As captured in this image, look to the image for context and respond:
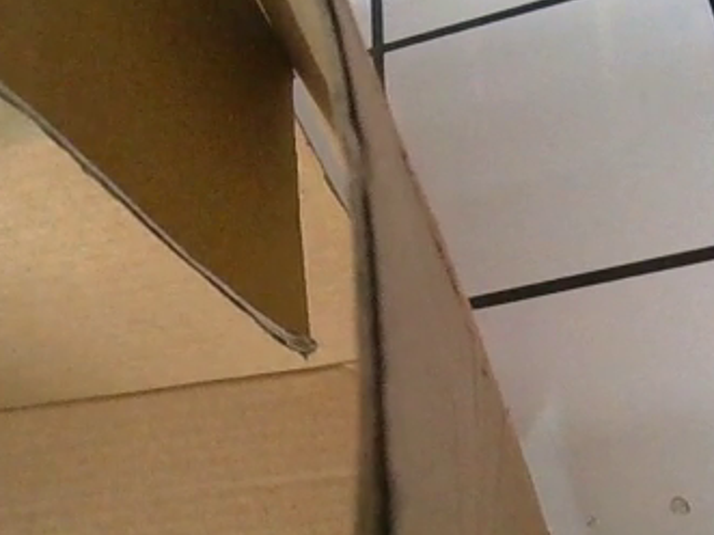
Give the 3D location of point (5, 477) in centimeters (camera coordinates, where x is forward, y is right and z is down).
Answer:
(21.4, -8.6, 5.2)

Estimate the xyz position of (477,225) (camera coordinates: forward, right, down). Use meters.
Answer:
(0.222, 0.032, -0.011)

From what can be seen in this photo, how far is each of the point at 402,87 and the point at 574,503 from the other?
0.140 metres

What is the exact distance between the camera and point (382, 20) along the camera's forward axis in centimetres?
28.2

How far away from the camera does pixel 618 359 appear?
0.186 meters

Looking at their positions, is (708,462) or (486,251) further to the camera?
(486,251)

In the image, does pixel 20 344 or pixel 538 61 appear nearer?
pixel 20 344

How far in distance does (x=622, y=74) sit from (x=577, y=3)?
0.111 feet

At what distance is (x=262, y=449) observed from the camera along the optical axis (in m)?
0.197

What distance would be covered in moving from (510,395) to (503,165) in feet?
0.226

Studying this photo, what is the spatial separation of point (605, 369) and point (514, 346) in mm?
23

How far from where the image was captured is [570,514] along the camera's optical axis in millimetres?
171

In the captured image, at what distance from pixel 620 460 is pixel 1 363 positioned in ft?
0.452

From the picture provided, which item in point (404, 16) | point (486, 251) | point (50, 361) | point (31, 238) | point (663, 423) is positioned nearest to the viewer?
point (31, 238)

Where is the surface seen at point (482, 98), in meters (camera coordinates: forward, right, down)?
(0.247, 0.036, -0.048)

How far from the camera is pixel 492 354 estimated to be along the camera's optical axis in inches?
7.86

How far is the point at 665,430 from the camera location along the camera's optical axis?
17.3cm

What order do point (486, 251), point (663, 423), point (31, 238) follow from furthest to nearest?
point (486, 251)
point (663, 423)
point (31, 238)

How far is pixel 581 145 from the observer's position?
224 mm

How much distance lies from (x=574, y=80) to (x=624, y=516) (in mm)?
125

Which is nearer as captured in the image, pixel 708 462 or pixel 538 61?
pixel 708 462

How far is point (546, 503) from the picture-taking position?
0.175 m

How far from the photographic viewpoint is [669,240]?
0.651 ft
